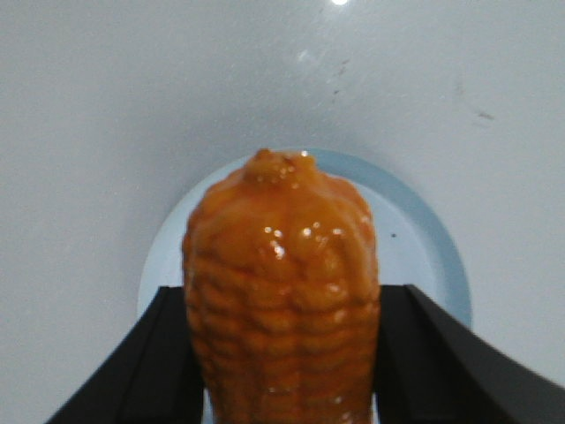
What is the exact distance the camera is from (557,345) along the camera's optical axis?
26.3 centimetres

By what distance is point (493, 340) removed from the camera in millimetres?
262

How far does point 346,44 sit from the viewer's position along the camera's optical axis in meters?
0.268

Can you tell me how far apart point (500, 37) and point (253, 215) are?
0.255m

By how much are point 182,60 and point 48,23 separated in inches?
3.32

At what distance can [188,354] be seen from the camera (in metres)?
0.091

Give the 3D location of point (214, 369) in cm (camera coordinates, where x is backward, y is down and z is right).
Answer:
(-9.0, 3.5, -1.3)

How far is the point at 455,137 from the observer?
10.49 inches

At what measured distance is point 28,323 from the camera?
26.1 cm

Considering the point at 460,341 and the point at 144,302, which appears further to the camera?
the point at 144,302

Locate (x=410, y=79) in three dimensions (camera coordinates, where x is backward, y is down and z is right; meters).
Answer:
(-0.268, -0.075, 0.080)

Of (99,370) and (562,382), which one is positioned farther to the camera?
(562,382)

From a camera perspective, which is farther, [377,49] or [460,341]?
[377,49]

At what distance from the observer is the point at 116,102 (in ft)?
0.874

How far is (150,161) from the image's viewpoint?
0.266m

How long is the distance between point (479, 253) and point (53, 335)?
0.853ft

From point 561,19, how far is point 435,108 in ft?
0.317

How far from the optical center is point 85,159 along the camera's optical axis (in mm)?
265

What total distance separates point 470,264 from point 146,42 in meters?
0.238

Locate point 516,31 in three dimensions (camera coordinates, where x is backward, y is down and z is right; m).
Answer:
(-0.270, -0.105, 0.145)

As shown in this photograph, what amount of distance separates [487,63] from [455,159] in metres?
0.063
